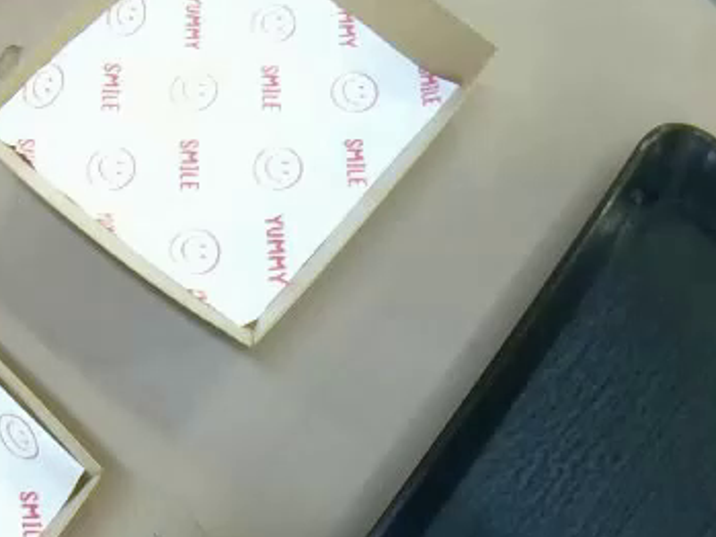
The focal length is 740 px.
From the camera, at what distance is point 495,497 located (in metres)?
0.24

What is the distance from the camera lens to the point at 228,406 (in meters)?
0.25

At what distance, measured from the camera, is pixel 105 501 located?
233 millimetres

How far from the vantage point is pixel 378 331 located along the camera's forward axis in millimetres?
261

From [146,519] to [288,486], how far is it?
50mm

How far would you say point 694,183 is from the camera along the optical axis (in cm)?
28.2

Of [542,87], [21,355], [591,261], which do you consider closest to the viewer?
[21,355]

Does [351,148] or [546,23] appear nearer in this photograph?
[351,148]

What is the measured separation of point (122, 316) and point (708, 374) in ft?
0.73

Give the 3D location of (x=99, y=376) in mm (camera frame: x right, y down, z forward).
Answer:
(-89, 36, 245)

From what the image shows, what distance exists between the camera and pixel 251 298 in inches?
10.14

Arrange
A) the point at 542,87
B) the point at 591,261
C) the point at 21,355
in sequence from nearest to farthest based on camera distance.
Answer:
the point at 21,355 < the point at 591,261 < the point at 542,87

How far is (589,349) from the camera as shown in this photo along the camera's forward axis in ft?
0.86

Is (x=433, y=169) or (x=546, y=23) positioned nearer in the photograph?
(x=433, y=169)

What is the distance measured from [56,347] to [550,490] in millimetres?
181

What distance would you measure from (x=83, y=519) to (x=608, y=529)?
18.5 centimetres

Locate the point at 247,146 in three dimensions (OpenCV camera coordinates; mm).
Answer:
(-41, -46, 274)

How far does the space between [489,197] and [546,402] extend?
0.08 meters

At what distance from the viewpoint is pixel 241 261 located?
26.1 cm

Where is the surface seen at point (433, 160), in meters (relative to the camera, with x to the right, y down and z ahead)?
(0.029, -0.042, 0.284)

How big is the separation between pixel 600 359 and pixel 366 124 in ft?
0.41

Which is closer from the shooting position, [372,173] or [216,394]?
[216,394]

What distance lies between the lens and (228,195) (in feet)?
0.88
